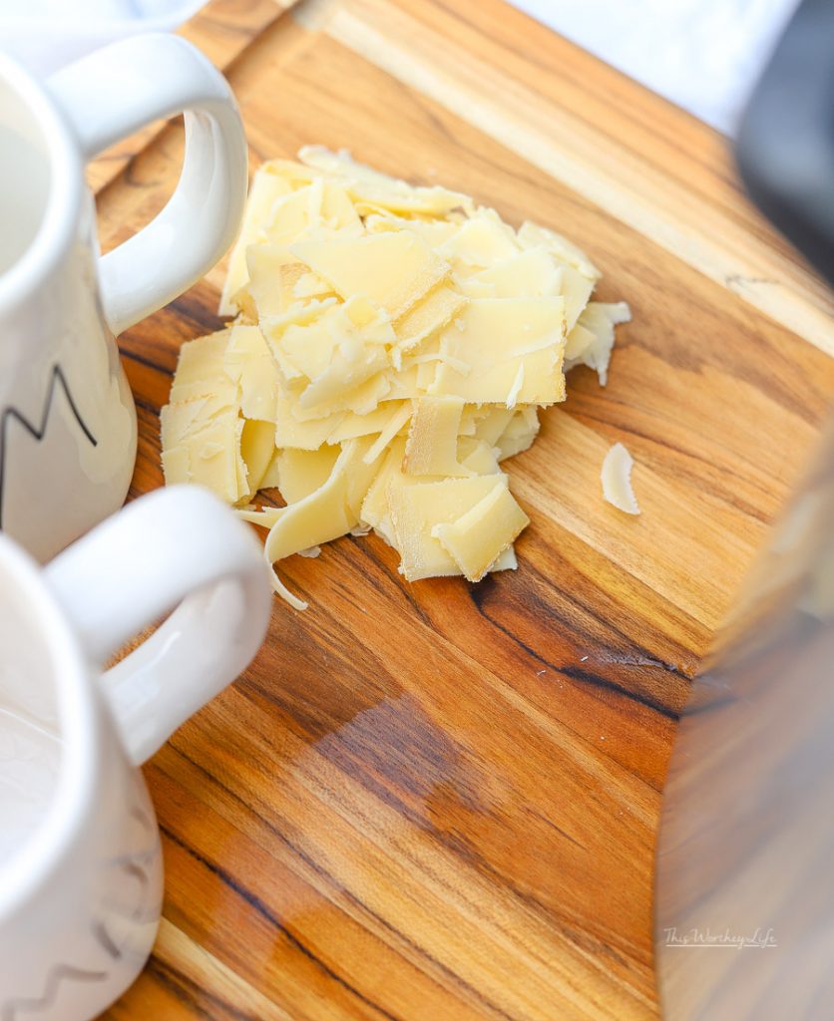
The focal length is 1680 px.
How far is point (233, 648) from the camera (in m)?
0.369
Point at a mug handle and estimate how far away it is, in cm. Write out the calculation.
Location: (205, 174)
Edges: (145, 36), (176, 295)
Span in pixels = sqrt((176 - 145)**2 + (295 - 36)**2) = 261 px
Real span ~ 6.5 cm
Depth = focal length * real span / span in pixels = 1680 * 6.5 / 261 = 41.8 cm
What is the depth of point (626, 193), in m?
0.521
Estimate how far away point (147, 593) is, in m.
0.334
